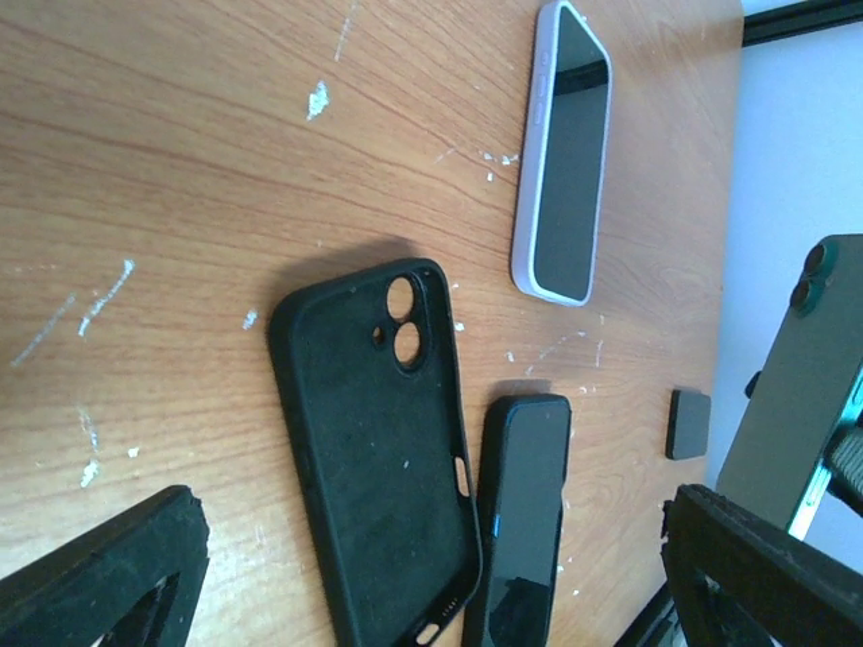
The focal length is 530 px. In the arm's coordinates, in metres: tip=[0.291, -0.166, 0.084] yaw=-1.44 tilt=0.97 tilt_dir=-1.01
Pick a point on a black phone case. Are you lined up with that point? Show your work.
Black phone case: pixel (375, 427)
Going straight down, the gripper lands at: (206, 441)
Error right in the picture: about 0.060 m
Error up in the picture: about -0.009 m (as if seen from straight overhead; perspective puts the point's pixel above the landing spot)
Picture right, in the arm's axes = (cos(yaw), sin(yaw)) = (cos(-1.44), sin(-1.44)) = (0.130, -0.991)
Picture up, in the arm's axes = (-sin(yaw), cos(yaw)) = (0.991, 0.130)
Move = error right * picture right + error up * picture up = 0.060 * (0.130, -0.991) + (-0.009) * (0.991, 0.130) = (-0.001, -0.061) m
Target = tip + move = (0.291, -0.166) + (-0.001, -0.061) = (0.290, -0.227) m
Distance to move = sqrt((-0.001)^2 + (-0.061)^2) = 0.061 m
Lined up (within 0.02 m)? 0.061 >= 0.02, so no
